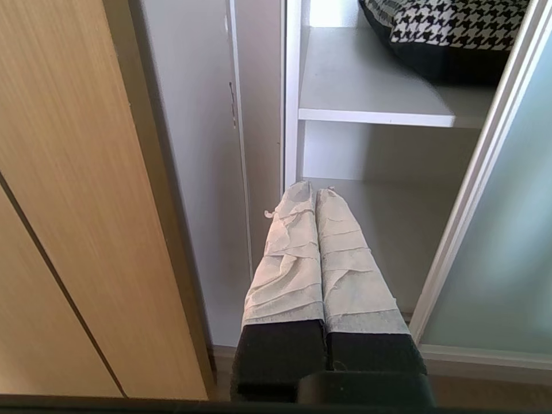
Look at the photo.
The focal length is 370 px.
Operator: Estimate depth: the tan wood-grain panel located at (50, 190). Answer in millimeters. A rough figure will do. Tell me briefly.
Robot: Estimated at 442 millimeters.
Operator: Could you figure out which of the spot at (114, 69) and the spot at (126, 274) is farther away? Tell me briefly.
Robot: That would be the spot at (126, 274).
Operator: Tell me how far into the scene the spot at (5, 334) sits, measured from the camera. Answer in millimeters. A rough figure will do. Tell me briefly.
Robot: Depth: 607 millimeters.
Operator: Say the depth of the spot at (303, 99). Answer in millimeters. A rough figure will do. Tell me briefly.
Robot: Around 568 millimeters.
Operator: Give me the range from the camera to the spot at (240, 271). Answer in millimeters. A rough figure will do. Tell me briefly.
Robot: Roughly 612 millimeters from the viewpoint.
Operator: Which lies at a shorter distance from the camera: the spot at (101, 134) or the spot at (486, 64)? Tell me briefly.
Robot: The spot at (101, 134).
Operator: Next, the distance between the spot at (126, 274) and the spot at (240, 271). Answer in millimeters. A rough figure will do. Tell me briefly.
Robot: Looks like 178 millimeters.
